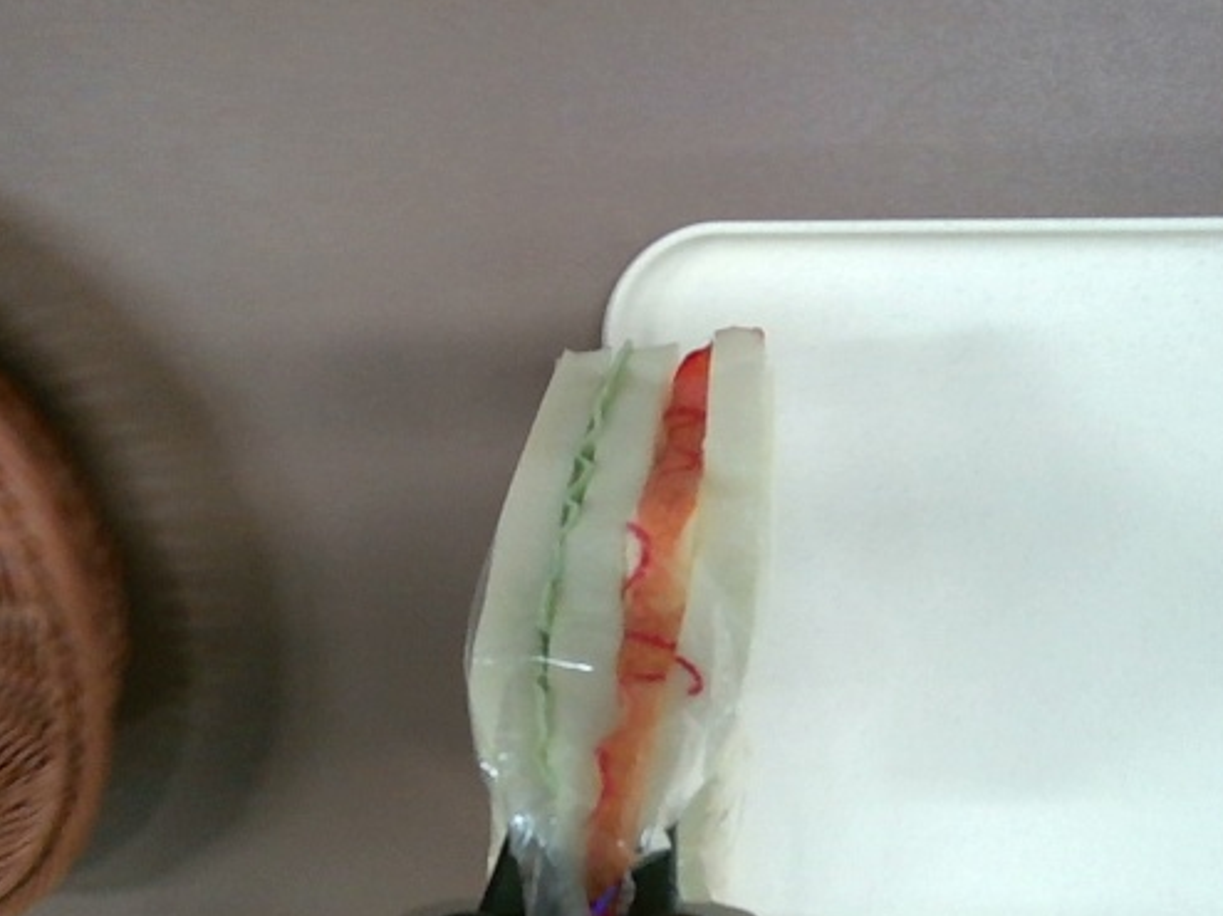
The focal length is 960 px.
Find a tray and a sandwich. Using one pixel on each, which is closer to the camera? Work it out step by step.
Tray: pixel (1112, 630), depth ≈ 30.1 cm
Sandwich: pixel (615, 630), depth ≈ 14.0 cm
Compare the depths: 14.0 < 30.1
Closer: sandwich
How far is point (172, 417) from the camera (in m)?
0.33
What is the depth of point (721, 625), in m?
0.14
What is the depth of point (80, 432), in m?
0.34
